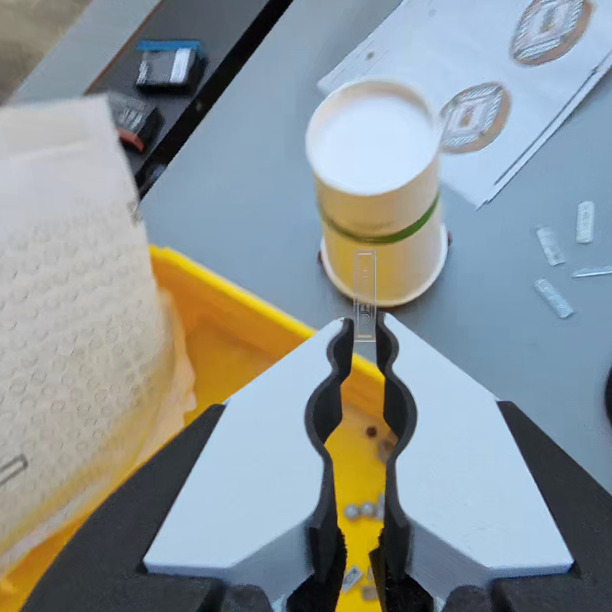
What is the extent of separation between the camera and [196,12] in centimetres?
45.3

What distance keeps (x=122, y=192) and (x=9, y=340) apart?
0.082 meters

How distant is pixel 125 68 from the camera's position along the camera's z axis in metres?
0.445

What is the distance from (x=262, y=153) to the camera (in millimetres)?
384

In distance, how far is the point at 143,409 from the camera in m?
0.262

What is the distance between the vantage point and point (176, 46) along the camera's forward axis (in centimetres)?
42.5

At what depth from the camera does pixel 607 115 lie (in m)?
0.323

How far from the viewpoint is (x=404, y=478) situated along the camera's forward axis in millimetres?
73

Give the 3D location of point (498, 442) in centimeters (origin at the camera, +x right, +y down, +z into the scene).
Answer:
(3.8, 2.7, 7.8)

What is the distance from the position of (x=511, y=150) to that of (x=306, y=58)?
19.2 centimetres

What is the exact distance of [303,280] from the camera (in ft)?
1.104

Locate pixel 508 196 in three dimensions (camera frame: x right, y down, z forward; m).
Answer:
(0.154, -0.079, 0.320)

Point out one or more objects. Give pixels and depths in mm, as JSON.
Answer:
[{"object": "yellow tray", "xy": [241, 306], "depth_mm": 238}, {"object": "upturned paper cup", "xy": [377, 189], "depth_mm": 203}, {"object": "grey table", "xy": [551, 375], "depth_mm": 268}]
